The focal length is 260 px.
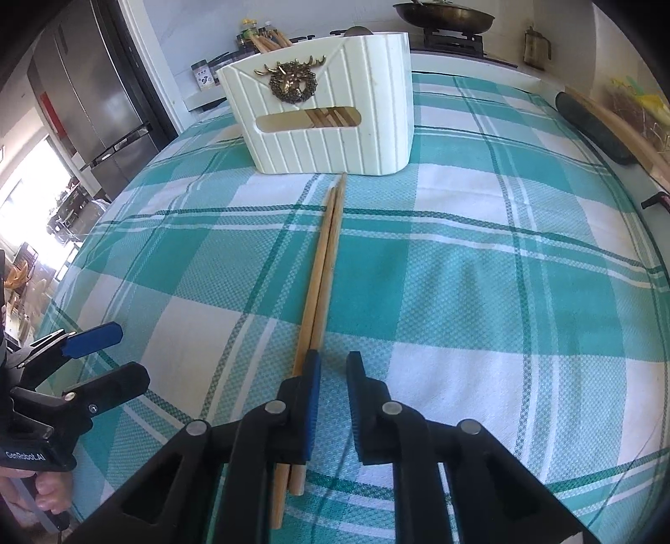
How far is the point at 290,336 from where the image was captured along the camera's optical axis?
139 millimetres

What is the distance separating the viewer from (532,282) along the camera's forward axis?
0.416 feet

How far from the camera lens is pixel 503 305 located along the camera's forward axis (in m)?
0.125

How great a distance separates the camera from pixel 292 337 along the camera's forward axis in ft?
0.455

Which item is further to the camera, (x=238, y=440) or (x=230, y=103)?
(x=230, y=103)

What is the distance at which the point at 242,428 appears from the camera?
6.5 centimetres

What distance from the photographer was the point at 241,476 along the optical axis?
0.048 m

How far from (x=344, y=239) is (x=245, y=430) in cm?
13.5

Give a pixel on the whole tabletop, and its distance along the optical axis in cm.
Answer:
(481, 260), 14.3 cm

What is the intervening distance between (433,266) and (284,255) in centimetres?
9.8

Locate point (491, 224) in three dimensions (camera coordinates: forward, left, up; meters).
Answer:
(0.156, -0.117, 0.047)

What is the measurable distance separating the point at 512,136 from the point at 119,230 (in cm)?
54.4

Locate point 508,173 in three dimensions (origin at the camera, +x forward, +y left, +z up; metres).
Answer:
(0.182, -0.168, 0.110)

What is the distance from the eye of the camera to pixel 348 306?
0.144 m

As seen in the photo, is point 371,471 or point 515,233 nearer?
point 371,471

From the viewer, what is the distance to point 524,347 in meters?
0.109

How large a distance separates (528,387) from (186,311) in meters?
0.221

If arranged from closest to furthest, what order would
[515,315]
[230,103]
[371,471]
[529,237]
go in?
[371,471], [515,315], [529,237], [230,103]
